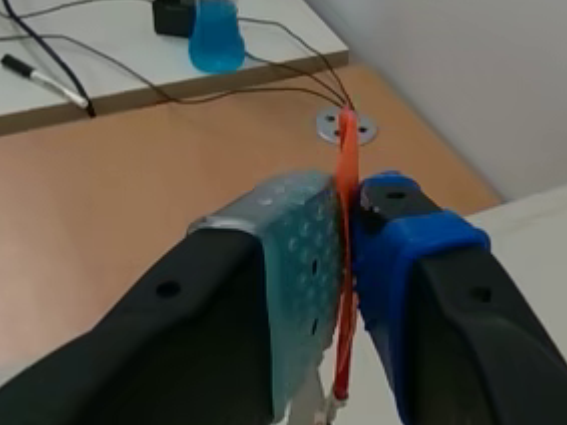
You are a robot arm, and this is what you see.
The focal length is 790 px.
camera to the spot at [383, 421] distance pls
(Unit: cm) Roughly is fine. 41
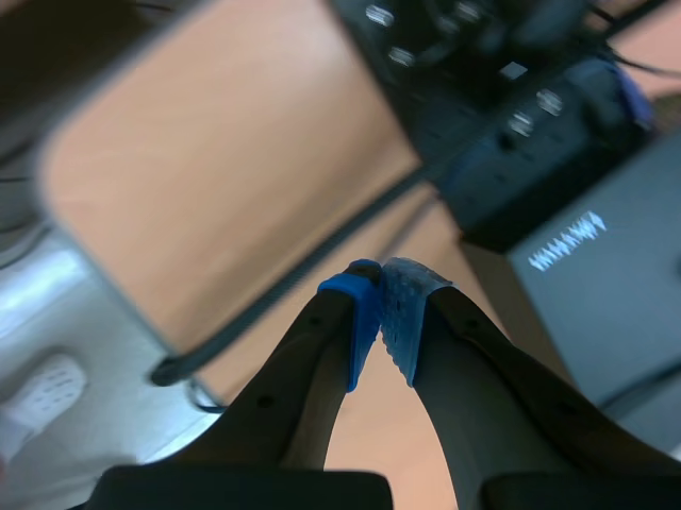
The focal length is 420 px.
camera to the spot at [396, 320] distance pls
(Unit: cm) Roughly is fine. 12
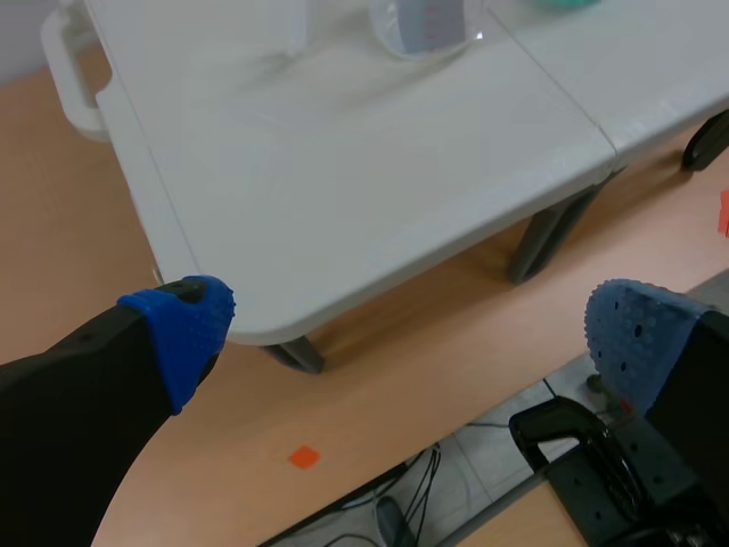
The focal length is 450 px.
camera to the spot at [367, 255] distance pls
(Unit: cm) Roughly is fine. 25
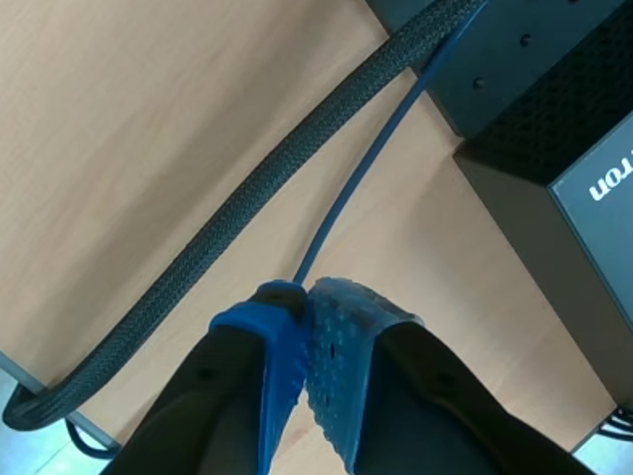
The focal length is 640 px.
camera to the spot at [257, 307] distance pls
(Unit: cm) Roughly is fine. 12
